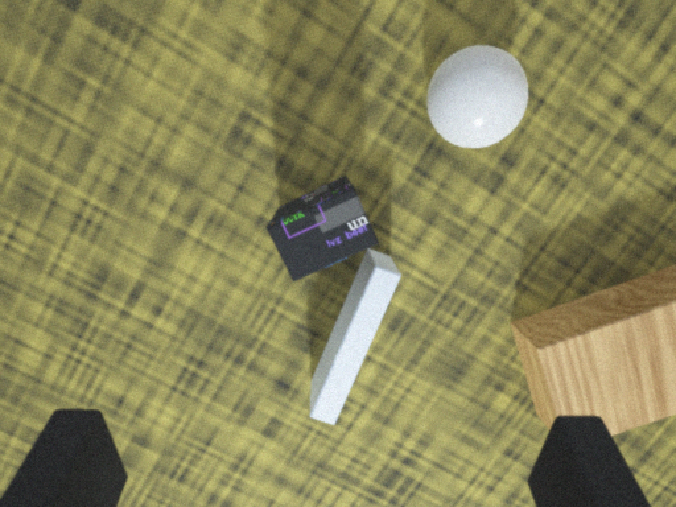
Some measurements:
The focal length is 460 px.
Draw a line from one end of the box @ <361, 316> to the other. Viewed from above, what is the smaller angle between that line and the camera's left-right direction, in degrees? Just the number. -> 68
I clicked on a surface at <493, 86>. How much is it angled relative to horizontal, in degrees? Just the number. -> 7
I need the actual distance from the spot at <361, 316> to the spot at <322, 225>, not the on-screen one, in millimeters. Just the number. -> 56
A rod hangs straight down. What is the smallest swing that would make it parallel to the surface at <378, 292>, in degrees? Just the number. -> 90
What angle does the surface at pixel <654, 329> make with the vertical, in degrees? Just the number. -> 90
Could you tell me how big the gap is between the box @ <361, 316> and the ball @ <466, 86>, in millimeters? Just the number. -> 62
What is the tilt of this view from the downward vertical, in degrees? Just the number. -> 14
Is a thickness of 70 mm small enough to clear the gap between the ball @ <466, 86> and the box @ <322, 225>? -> No.
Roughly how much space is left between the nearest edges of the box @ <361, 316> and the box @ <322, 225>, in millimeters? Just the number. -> 15
